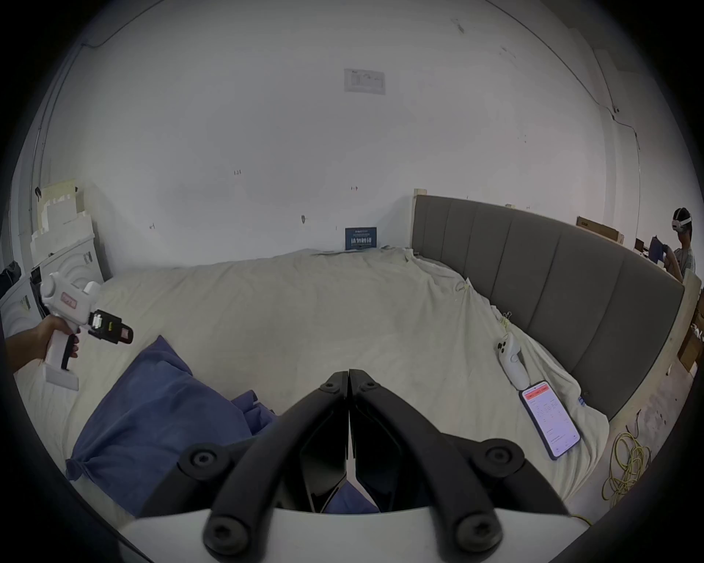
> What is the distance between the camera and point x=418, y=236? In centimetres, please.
99 centimetres
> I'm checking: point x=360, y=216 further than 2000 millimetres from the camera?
No
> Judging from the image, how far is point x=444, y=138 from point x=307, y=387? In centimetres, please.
137 centimetres
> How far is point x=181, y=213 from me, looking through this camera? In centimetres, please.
87 centimetres
